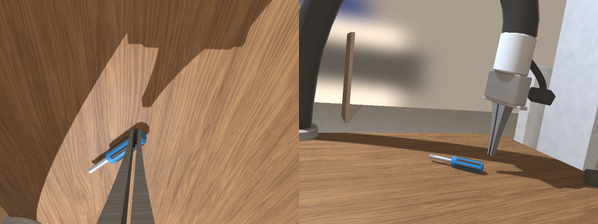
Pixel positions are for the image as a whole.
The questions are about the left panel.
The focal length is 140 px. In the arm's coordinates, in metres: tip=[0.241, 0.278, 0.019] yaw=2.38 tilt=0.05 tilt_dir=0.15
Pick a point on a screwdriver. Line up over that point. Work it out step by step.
Screwdriver: pixel (116, 152)
Going straight down, the gripper lands at: (138, 117)
Error right in the image ≈ -0.029 m
Error up in the image ≈ -0.042 m
Image right, in the arm's axes = (cos(yaw), sin(yaw)) = (cos(2.38), sin(2.38)) = (-0.724, 0.690)
Image up, in the arm's axes = (-sin(yaw), cos(yaw)) = (-0.690, -0.724)
Move = error right * image right + error up * image up = -0.029 * (-0.724, 0.690) + (-0.042) * (-0.690, -0.724) = (0.050, 0.010) m
New position = tip + move = (0.241, 0.278) + (0.050, 0.010) = (0.291, 0.288) m
Distance to move = sqrt(0.050^2 + 0.010^2) = 0.051 m
Lined up already (within 0.02 m)? 0.051 >= 0.02, so no
